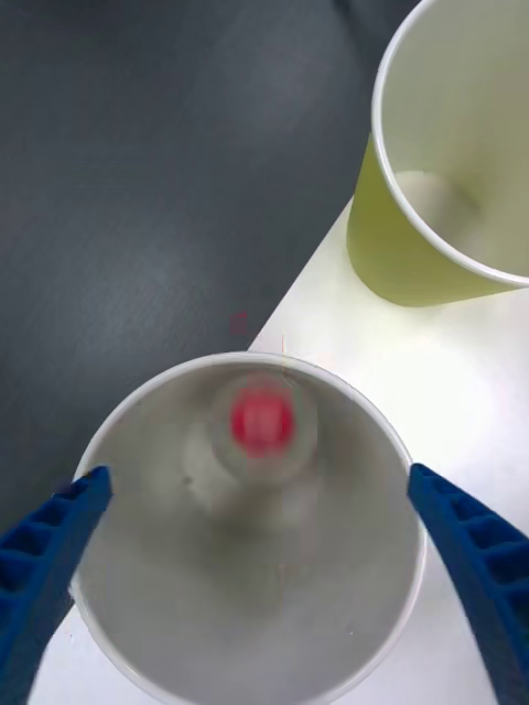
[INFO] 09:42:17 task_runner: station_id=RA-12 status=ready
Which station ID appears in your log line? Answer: The station ID in the log line is RA-12.
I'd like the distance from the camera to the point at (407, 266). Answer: It's 0.325 meters away.
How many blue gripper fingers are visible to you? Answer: Two blue fingers
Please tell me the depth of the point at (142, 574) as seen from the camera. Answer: 0.301 meters from the camera.
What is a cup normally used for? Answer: A cup is normally used for holding drinks.
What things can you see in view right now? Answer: Two cups, a red object, blue gripper fingers, dark and white surfaces
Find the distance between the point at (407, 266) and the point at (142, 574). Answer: Roughly 0.294 meters.
